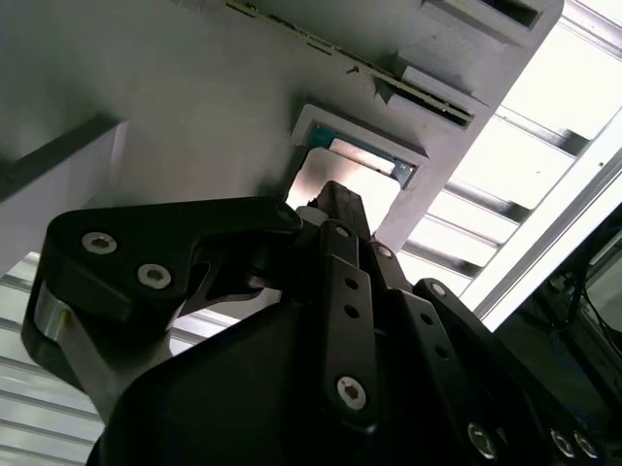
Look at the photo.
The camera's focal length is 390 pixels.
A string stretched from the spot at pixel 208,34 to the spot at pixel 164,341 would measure 12.1 cm.
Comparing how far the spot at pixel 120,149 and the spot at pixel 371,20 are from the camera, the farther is the spot at pixel 120,149.
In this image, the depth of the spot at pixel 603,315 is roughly 117.4 cm.
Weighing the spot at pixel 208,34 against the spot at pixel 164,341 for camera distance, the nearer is the spot at pixel 164,341.
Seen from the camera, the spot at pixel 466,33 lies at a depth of 14.5 cm.
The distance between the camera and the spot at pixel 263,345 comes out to 7.6 cm.
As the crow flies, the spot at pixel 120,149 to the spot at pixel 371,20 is 11.9 cm.
